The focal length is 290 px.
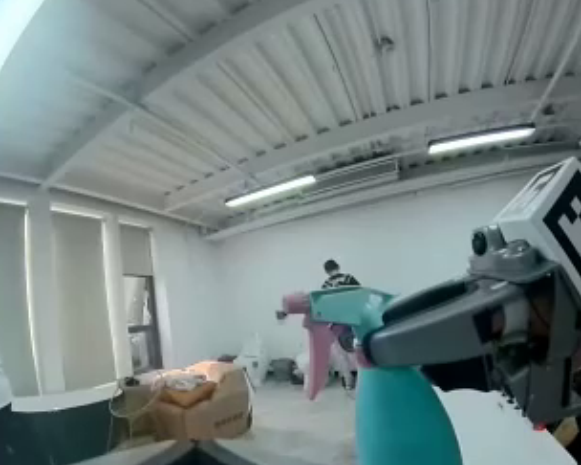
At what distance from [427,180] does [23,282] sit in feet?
15.868

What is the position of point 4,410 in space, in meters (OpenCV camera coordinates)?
(-1.330, 0.826, 0.751)

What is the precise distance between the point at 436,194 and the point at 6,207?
5.148m

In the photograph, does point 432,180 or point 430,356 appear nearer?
point 430,356

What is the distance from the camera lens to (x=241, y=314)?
468.4cm

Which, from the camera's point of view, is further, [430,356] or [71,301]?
[71,301]

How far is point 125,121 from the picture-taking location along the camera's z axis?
6.259 feet

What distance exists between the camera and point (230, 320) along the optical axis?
15.552 feet

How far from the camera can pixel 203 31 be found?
5.293ft

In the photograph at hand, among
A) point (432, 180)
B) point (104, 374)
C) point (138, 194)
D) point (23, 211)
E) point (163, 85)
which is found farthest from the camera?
point (432, 180)

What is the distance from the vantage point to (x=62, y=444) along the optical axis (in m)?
1.277

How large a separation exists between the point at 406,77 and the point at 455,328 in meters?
2.785

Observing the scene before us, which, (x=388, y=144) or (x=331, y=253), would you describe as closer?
(x=388, y=144)

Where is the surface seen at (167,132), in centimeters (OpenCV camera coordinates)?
(-106.2, -95.4, 248.2)

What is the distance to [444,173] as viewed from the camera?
3856 millimetres

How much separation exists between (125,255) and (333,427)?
3.148 meters

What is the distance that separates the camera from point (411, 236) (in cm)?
411.6

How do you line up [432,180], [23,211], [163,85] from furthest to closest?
1. [432,180]
2. [23,211]
3. [163,85]

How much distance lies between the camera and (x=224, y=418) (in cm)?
206.7

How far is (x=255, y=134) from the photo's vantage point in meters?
2.907

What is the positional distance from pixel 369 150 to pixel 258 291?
8.603ft

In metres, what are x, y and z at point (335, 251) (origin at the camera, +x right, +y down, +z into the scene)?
(0.658, 0.269, 4.396)

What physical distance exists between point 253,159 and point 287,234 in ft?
5.263
